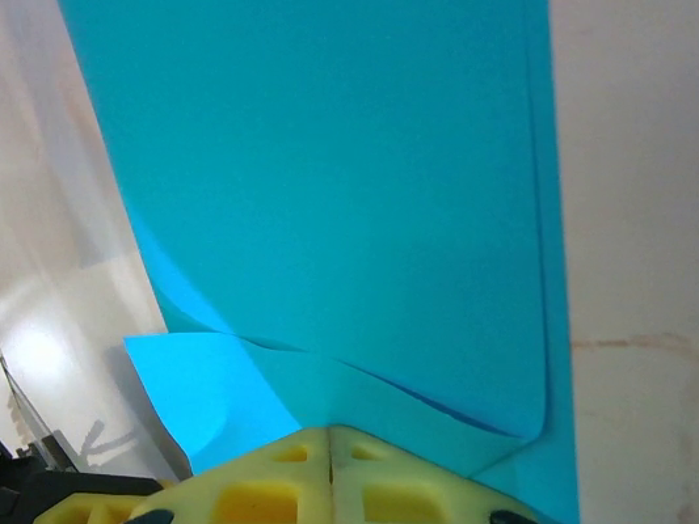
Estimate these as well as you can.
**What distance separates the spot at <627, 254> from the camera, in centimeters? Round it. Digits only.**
5

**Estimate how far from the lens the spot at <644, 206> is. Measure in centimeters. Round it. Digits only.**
4

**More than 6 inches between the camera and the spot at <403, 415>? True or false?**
false

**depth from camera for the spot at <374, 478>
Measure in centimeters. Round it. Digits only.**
7

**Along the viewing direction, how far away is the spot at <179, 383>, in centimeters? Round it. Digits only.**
13

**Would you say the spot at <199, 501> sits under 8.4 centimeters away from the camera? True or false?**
true

